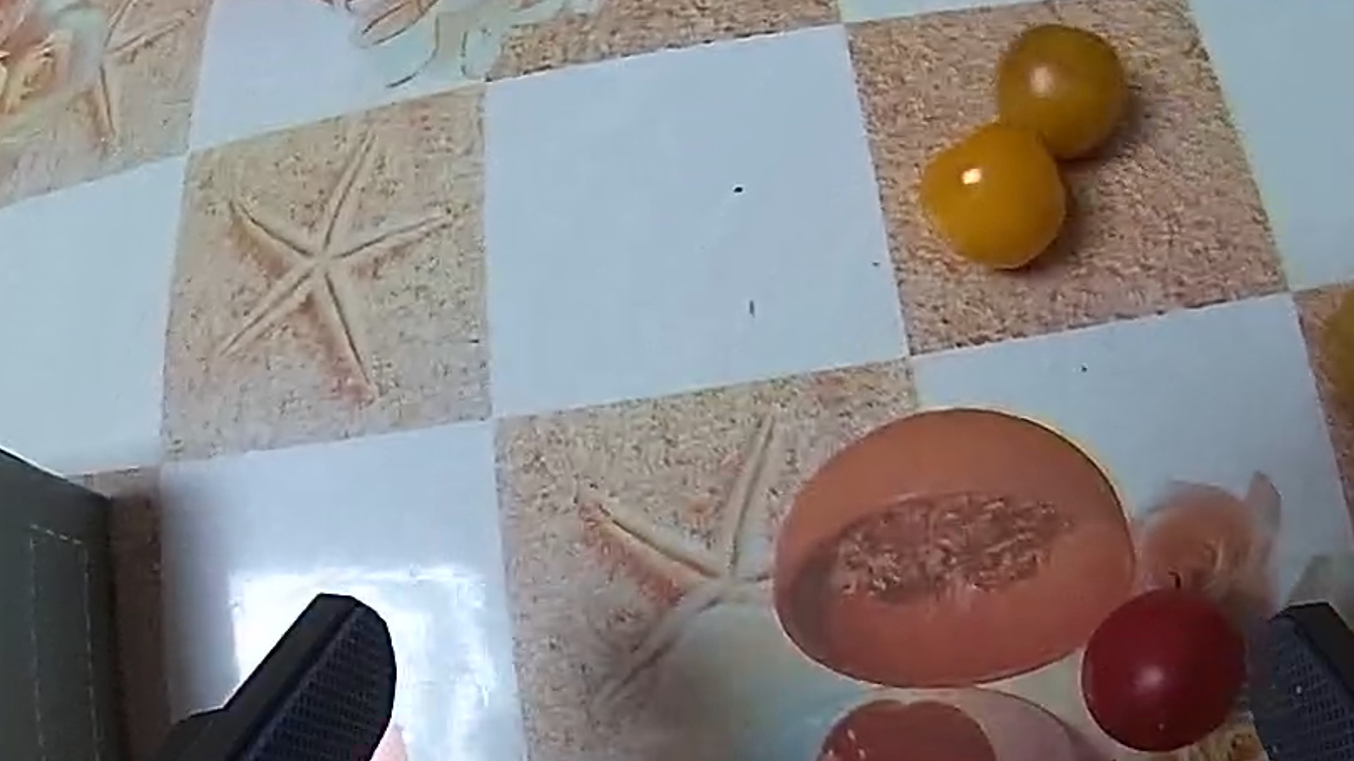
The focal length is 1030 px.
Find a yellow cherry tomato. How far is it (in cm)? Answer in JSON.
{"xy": [996, 196], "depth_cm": 14.9}
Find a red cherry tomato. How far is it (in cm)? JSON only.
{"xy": [1164, 664], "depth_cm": 12.3}
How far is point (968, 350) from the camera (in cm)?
15.9
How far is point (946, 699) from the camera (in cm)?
14.0
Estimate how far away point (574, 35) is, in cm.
18.2
